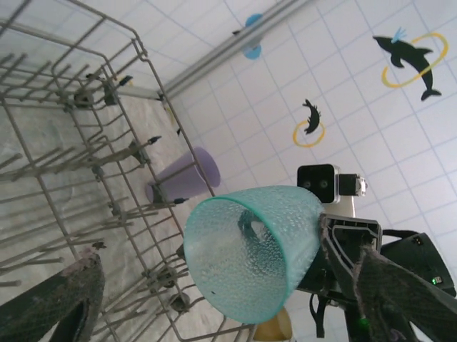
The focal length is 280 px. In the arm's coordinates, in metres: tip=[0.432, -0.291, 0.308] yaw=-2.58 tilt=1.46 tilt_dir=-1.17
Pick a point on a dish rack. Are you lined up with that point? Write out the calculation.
Dish rack: at (80, 154)
Going straight down, the gripper lands: left of the picture
Error right in the picture ≈ -0.002 m
Error up in the picture ≈ 0.290 m
Picture right, in the arm's axes = (cos(yaw), sin(yaw)) = (cos(-2.58), sin(-2.58)) = (-0.846, -0.533)
Picture up, in the arm's axes = (-sin(yaw), cos(yaw)) = (0.533, -0.846)
Move = error right × picture right + error up × picture up = -0.002 × (-0.846, -0.533) + 0.290 × (0.533, -0.846) = (0.156, -0.244) m
New position = tip + move = (0.432, -0.291) + (0.156, -0.244) = (0.588, -0.535) m
Length of the move = √(0.156² + (-0.244)²) = 0.290 m
Lined up (within 0.02 m)? 0.290 ≥ 0.02, so no
